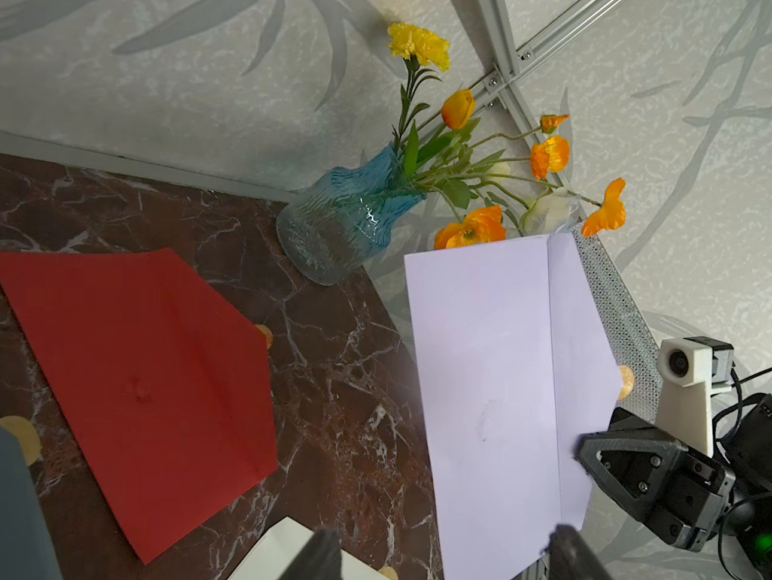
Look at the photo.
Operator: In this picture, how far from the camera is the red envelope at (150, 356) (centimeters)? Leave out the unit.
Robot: 33.1
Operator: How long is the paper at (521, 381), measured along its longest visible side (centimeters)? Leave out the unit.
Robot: 22.4
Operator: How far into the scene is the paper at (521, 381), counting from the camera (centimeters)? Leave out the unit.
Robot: 26.4
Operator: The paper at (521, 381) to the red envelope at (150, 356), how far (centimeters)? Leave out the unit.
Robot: 30.0
